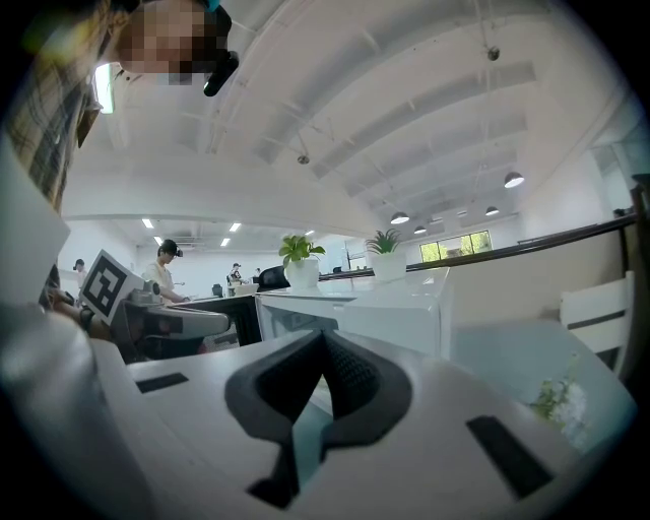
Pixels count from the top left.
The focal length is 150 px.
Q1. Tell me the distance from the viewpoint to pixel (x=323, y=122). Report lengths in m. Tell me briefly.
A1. The depth at pixel (x=323, y=122) is 2.22 metres.

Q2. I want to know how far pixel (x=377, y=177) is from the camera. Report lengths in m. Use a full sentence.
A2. In this image, the depth of pixel (x=377, y=177) is roughly 3.67 metres.

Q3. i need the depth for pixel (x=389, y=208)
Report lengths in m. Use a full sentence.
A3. Seen from the camera, pixel (x=389, y=208) lies at a depth of 4.74 metres.

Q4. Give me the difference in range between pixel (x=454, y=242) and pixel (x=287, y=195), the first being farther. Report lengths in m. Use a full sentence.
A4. The distance from the camera to pixel (x=454, y=242) exceeds that to pixel (x=287, y=195) by 0.78 metres.

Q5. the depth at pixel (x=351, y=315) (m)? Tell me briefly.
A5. The photo places pixel (x=351, y=315) at a depth of 0.14 metres.

